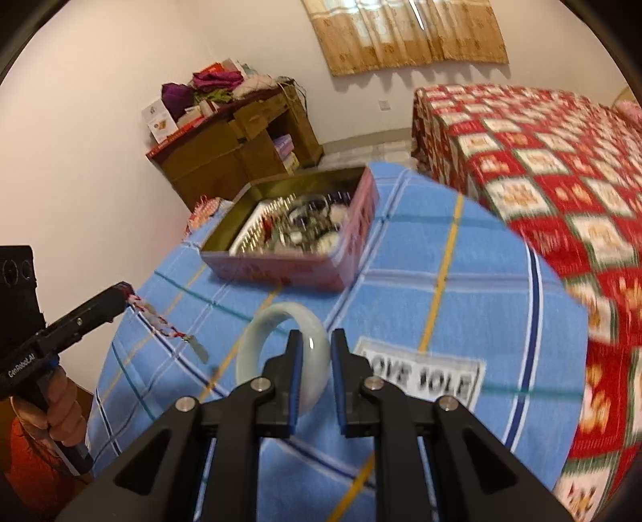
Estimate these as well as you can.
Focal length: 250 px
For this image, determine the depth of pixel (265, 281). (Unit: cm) Around 26.6 cm.
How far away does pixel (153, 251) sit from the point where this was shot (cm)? Around 116.9 cm.
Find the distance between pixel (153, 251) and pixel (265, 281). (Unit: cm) Around 124.2 cm.
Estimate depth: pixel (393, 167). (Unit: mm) Around 334 mm.
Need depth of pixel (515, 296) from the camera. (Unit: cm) Around 13.0 cm.
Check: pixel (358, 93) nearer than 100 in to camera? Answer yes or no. Yes.
